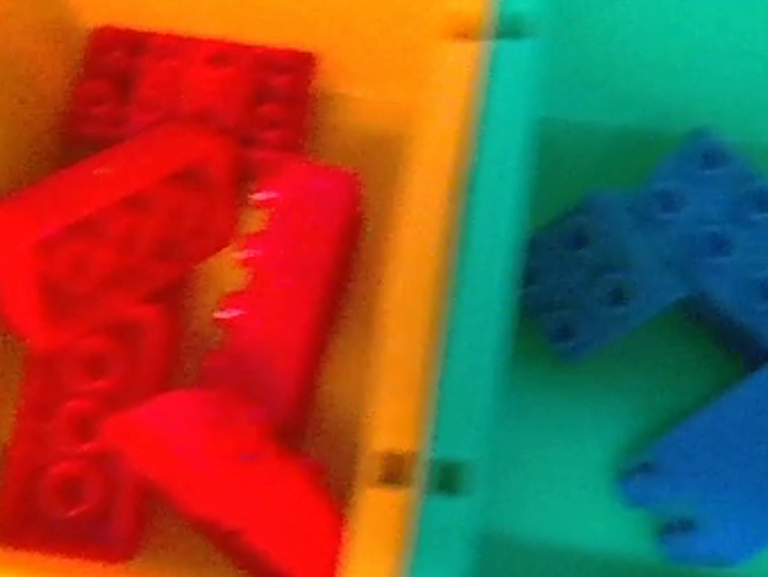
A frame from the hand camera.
What's the blue brick at (598, 280)'s width?
3.2 cm
How far off is the blue lego at (764, 455) from whoever took this picture?
19.4 cm
